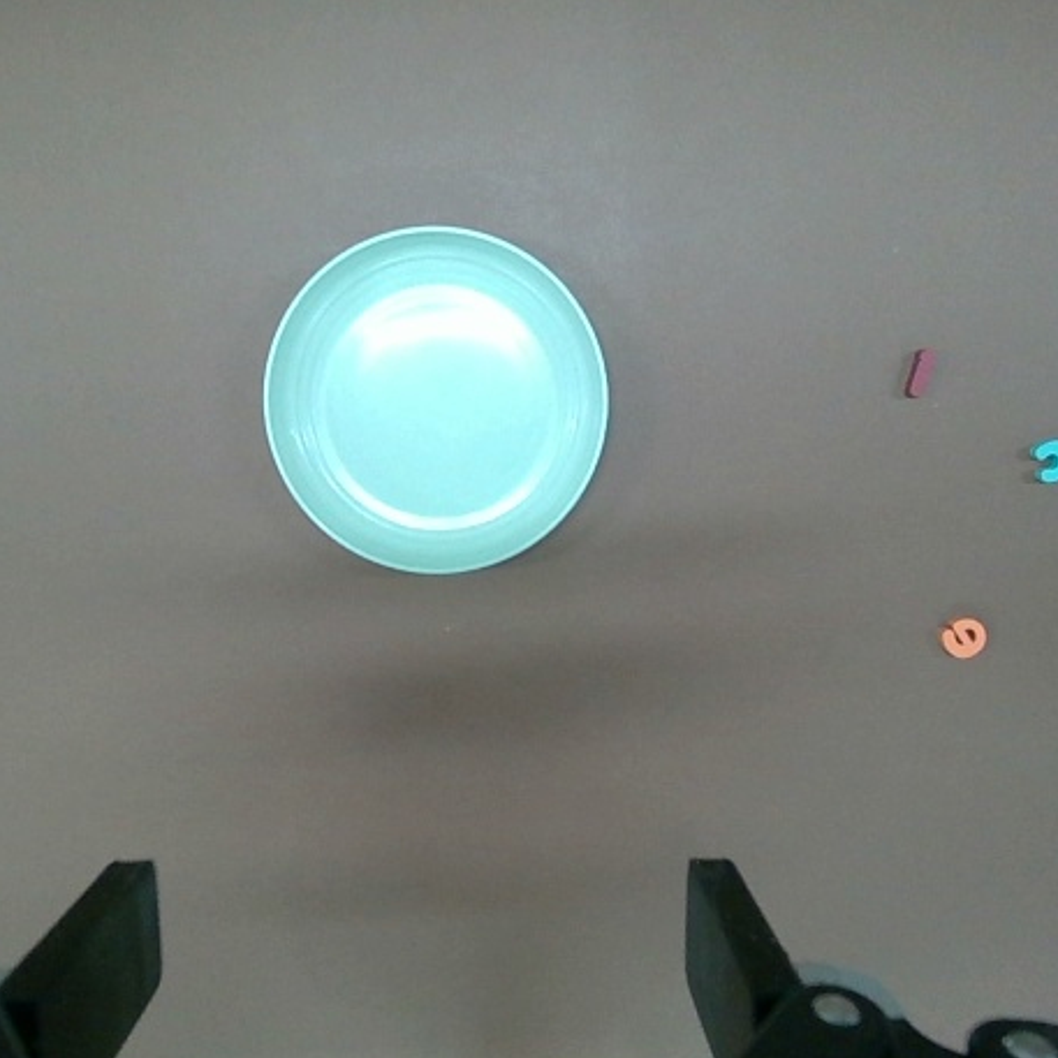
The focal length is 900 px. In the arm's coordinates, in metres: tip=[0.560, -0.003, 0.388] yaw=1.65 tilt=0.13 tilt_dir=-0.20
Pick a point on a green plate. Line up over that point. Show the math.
Green plate: at (436, 385)
Where the gripper would land: (487, 505)
Gap right in the picture ≈ -0.029 m
Gap up in the picture ≈ 0.072 m
Picture right, in the arm's axes = (cos(yaw), sin(yaw)) = (cos(1.65), sin(1.65)) = (-0.079, 0.997)
Picture up, in the arm's axes = (-sin(yaw), cos(yaw)) = (-0.997, -0.079)
Move = gap right × picture right + gap up × picture up = -0.029 × (-0.079, 0.997) + 0.072 × (-0.997, -0.079) = (-0.069, -0.035) m
Target = tip + move = (0.560, -0.003) + (-0.069, -0.035) = (0.491, -0.038) m
Distance to move = √((-0.069)² + (-0.035)²) = 0.077 m
Lined up already (within 0.02 m)? 0.077 ≥ 0.02, so no
